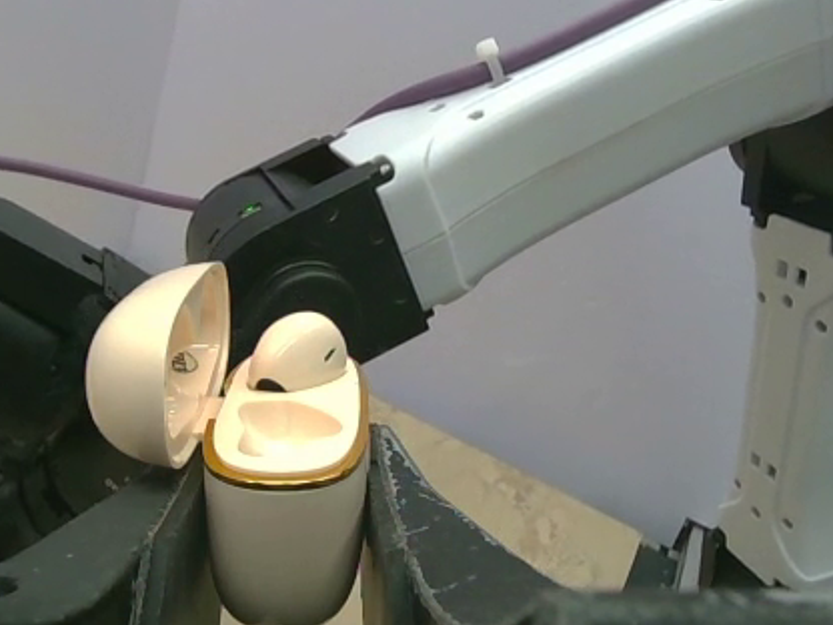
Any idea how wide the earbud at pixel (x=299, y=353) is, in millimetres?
15
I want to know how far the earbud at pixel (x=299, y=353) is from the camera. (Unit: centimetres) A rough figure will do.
12
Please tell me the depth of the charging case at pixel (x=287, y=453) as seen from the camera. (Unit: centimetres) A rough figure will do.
10
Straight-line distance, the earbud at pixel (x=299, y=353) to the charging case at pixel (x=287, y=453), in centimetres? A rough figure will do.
2
